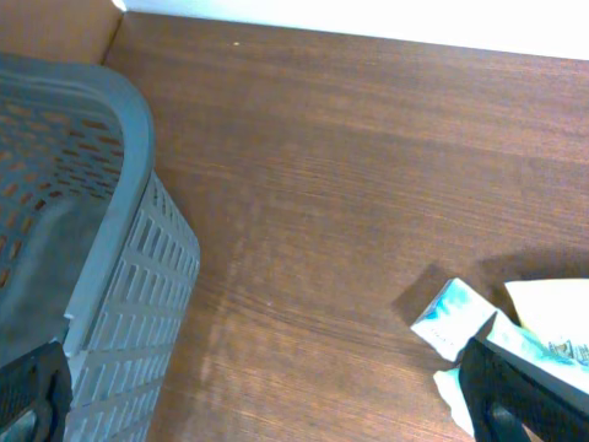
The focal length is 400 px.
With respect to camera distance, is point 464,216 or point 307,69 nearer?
point 464,216

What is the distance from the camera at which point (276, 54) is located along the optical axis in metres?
0.588

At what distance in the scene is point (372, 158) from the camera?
52.6cm

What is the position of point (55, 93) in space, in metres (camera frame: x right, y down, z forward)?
(-0.153, -0.082, 0.245)

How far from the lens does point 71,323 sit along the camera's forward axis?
200 millimetres

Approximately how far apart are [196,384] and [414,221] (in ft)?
1.068

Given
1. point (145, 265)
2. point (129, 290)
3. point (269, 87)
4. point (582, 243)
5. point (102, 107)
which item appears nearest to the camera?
point (102, 107)

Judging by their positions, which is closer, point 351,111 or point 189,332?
point 189,332

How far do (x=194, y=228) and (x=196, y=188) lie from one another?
0.190 ft

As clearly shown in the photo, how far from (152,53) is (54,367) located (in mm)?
627

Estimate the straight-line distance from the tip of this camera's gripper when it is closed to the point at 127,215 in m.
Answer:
0.152

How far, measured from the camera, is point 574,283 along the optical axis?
1.392 ft

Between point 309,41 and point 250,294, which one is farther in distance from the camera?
point 309,41

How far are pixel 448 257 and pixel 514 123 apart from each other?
198mm

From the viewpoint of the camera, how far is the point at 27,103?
272 millimetres

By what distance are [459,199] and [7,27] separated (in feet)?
1.931

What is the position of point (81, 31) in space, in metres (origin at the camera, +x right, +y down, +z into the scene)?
(-0.318, -0.283, 0.571)

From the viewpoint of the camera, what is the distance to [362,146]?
0.532m

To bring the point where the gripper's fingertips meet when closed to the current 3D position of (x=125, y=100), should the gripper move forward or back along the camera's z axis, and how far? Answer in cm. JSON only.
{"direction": "forward", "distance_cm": 13.5}

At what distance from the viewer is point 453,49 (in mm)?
562

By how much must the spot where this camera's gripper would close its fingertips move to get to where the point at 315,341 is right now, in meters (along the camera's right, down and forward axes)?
(0.032, 0.106, 0.370)

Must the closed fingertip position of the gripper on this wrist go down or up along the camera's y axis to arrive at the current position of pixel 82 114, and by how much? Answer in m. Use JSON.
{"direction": "up", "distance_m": 0.107}

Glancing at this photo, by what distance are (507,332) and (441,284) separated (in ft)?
0.280

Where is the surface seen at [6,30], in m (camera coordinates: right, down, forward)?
(-0.348, -0.231, 0.455)

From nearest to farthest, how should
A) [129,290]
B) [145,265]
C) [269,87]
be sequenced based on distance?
[129,290]
[145,265]
[269,87]

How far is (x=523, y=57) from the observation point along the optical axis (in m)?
0.548

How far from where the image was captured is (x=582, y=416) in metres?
0.065
